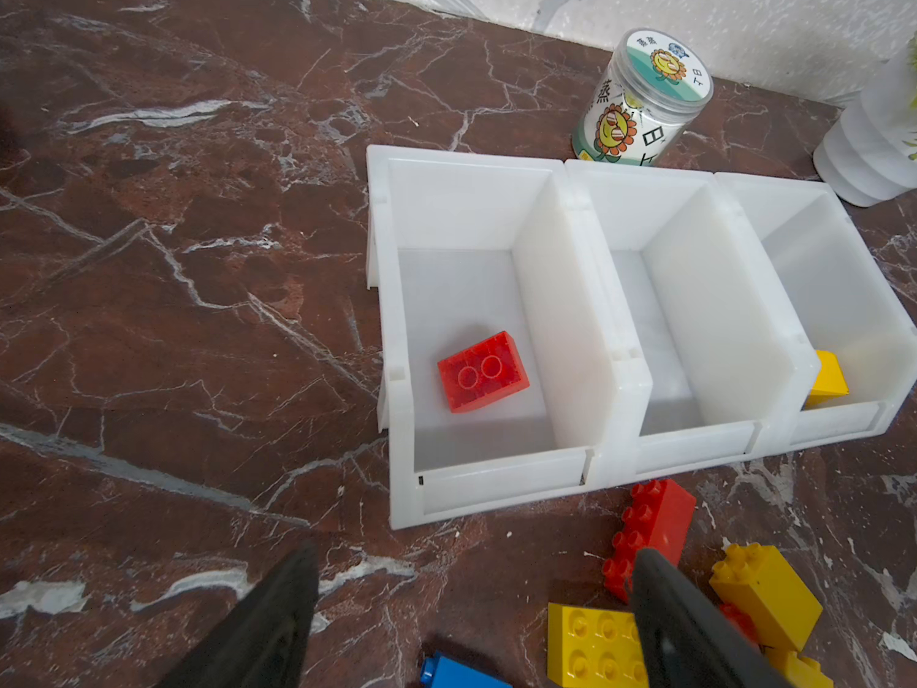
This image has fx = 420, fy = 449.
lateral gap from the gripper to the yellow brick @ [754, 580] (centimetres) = right: 16.2
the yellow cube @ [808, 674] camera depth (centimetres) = 23.6
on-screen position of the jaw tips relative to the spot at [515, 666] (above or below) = above
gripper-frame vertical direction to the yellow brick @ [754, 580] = down
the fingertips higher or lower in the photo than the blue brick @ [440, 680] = higher
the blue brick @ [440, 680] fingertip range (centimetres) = 13.9
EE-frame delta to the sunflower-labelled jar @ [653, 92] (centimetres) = right: 14.1, up: 10.2, forward: 29.4
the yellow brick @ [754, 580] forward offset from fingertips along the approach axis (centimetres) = 8.8
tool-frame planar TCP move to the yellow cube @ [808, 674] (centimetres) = right: 19.3, down: 17.9
